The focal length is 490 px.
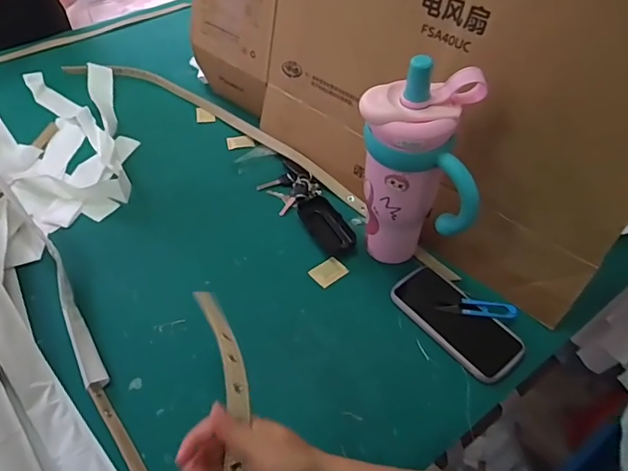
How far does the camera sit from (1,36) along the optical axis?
120.5 centimetres

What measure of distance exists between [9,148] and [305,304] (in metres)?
0.631

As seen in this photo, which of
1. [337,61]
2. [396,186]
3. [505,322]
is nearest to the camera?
[396,186]

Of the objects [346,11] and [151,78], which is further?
[151,78]

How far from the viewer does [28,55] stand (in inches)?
44.84

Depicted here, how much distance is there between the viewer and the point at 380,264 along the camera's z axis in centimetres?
72.7

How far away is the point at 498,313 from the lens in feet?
2.148

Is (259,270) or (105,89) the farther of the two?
(105,89)

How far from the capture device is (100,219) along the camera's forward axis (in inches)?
30.17

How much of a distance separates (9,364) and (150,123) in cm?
54.0

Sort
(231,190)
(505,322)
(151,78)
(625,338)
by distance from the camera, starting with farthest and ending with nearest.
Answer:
(151,78) → (625,338) → (231,190) → (505,322)

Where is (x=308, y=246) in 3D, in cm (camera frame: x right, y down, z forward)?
(-0.9, 1.7, 73.9)

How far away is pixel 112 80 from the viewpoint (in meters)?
1.017

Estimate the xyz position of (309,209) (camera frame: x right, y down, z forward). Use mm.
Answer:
(-7, -43, 785)

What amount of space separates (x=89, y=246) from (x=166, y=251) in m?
0.115

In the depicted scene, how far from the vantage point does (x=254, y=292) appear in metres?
0.681

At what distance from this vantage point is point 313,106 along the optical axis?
2.645ft

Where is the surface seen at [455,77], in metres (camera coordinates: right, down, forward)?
(0.155, -0.173, 0.537)

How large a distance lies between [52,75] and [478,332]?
102.5 centimetres

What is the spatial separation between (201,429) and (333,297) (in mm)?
324

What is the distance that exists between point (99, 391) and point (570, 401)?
1268 mm

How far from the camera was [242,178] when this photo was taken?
845 millimetres

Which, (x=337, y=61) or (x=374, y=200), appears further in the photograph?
(x=337, y=61)
